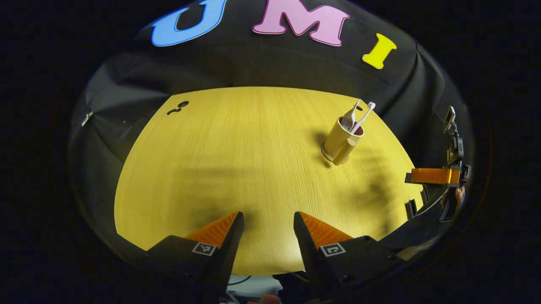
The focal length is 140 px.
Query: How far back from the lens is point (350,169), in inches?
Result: I'd estimate 13.2 in.
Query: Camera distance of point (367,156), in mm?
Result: I'd say 371 mm.
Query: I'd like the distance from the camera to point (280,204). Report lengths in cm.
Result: It's 26.4 cm away.
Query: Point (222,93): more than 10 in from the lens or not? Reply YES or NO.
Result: YES
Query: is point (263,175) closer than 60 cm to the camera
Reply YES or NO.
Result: YES
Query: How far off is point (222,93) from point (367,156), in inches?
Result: My estimate is 24.9 in.
